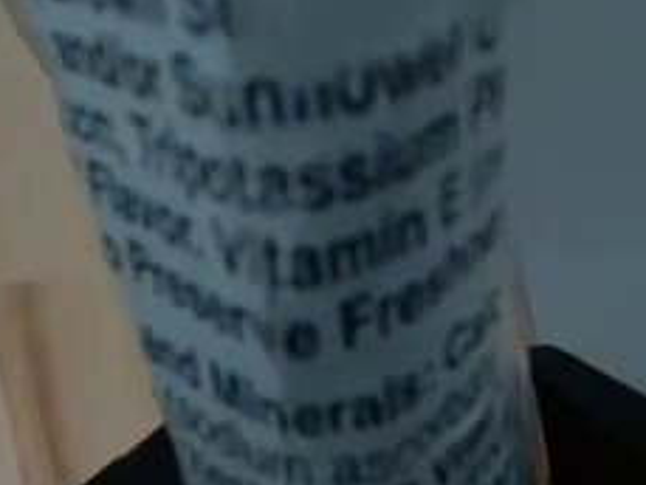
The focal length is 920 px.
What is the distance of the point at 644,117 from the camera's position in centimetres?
30.1

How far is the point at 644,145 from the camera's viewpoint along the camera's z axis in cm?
30.3

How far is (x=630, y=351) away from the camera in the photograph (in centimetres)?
31.3

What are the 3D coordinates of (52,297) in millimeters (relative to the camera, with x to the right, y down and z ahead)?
(-100, 20, 338)

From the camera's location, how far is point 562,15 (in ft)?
0.974

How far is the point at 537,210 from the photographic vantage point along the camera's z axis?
30.9 centimetres

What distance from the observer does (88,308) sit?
33.8cm

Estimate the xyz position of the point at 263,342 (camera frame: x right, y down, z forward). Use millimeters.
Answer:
(-4, 6, 58)

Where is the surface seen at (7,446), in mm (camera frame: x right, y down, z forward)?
(-121, 78, 351)

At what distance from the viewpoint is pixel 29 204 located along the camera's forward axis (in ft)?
1.088

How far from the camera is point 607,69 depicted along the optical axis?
29.9 centimetres

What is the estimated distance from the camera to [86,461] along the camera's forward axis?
0.351 metres
